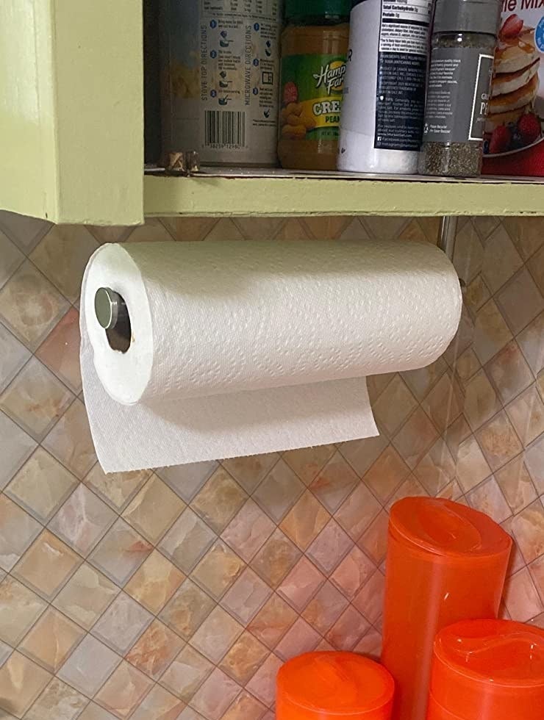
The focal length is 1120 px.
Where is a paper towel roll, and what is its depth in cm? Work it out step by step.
Position in the image: (254, 344)
Opposite edges: (84, 382), (460, 297)
Apparent size = sqrt((460 - 84)^2 + (382 - 297)^2) = 385 px
Real size ≈ 28.0 cm
Depth = focal length * real size / apparent size = 1120 * 28.0 / 385 = 81.5 cm
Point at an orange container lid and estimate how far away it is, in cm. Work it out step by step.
Position in the image: (446, 528)
Opposite edges: (390, 515), (511, 544)
Apparent size = sqrt((511 - 390)^2 + (544 - 515)^2) = 124 px
Real size ≈ 12.2 cm
Depth = focal length * real size / apparent size = 1120 * 12.2 / 124 = 110.2 cm
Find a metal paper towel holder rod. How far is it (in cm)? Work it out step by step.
Position in the image: (120, 318)
Opposite edges: (100, 321), (456, 233)
Apparent size = sqrt((456 - 100)^2 + (321 - 233)^2) = 367 px
Real size ≈ 25.3 cm
Depth = focal length * real size / apparent size = 1120 * 25.3 / 367 = 77.2 cm
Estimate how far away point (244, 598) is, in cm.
109.3
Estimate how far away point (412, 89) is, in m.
0.823
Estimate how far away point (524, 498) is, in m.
1.103
